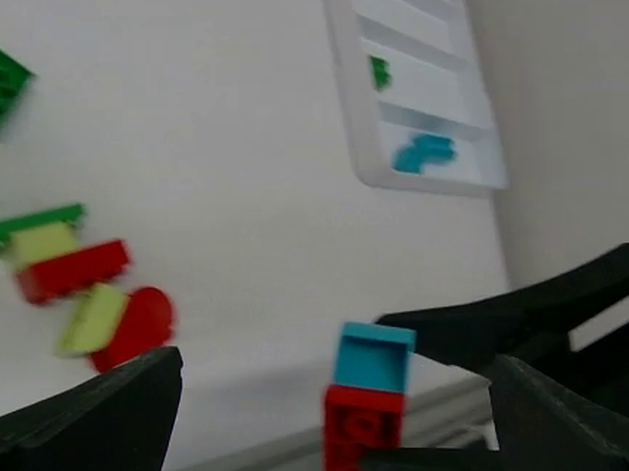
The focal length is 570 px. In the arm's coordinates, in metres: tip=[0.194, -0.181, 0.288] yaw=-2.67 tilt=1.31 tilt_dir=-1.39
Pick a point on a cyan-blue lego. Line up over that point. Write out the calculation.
Cyan-blue lego: pixel (373, 356)
Where the gripper would land: (0, 420)
Offset right in the image ≈ 0.071 m
Offset up in the image ≈ 0.019 m
Image right, in the arm's axes = (cos(yaw), sin(yaw)) = (cos(-2.67), sin(-2.67)) = (-0.891, -0.454)
Image up, in the arm's axes = (-sin(yaw), cos(yaw)) = (0.454, -0.891)
Move = offset right × image right + offset up × image up = 0.071 × (-0.891, -0.454) + 0.019 × (0.454, -0.891) = (-0.055, -0.049) m
Goal = tip + move = (0.194, -0.181) + (-0.055, -0.049) = (0.139, -0.230) m
Distance to move = √((-0.055)² + (-0.049)²) = 0.074 m
Lined up before moving (within 0.02 m)? 0.074 ≥ 0.02, so no
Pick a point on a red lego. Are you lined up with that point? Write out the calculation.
Red lego: pixel (360, 417)
Where the gripper would land: (0, 420)
Offset right in the image ≈ 0.057 m
Offset up in the image ≈ -0.008 m
Image right, in the arm's axes = (cos(yaw), sin(yaw)) = (cos(-2.67), sin(-2.67)) = (-0.891, -0.454)
Image up, in the arm's axes = (-sin(yaw), cos(yaw)) = (0.454, -0.891)
Move = offset right × image right + offset up × image up = 0.057 × (-0.891, -0.454) + (-0.008) × (0.454, -0.891) = (-0.054, -0.019) m
Goal = tip + move = (0.194, -0.181) + (-0.054, -0.019) = (0.140, -0.200) m
Distance to move = √((-0.054)² + (-0.019)²) = 0.057 m
Lined up (within 0.02 m)? 0.057 ≥ 0.02, so no
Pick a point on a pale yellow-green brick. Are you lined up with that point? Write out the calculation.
Pale yellow-green brick: pixel (101, 306)
Where the gripper would land: (0, 420)
Offset right in the image ≈ 0.037 m
Offset up in the image ≈ 0.072 m
Image right, in the arm's axes = (cos(yaw), sin(yaw)) = (cos(-2.67), sin(-2.67)) = (-0.891, -0.454)
Image up, in the arm's axes = (-sin(yaw), cos(yaw)) = (0.454, -0.891)
Move = offset right × image right + offset up × image up = 0.037 × (-0.891, -0.454) + 0.072 × (0.454, -0.891) = (0.000, -0.081) m
Goal = tip + move = (0.194, -0.181) + (0.000, -0.081) = (0.194, -0.262) m
Distance to move = √(0.000² + (-0.081)²) = 0.081 m
Lined up (within 0.02 m)? 0.081 ≥ 0.02, so no
